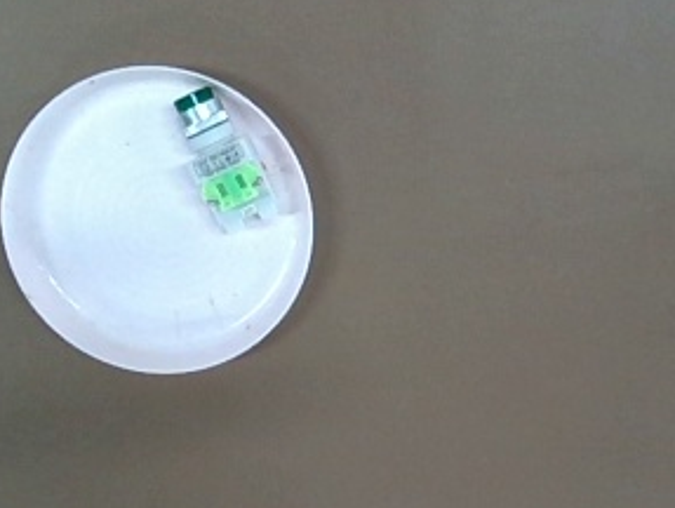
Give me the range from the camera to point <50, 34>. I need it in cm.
53.8cm
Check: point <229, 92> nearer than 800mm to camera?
yes
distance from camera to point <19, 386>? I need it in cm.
58.7cm
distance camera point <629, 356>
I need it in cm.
57.2cm
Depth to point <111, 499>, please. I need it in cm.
60.4cm
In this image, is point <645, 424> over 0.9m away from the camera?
no
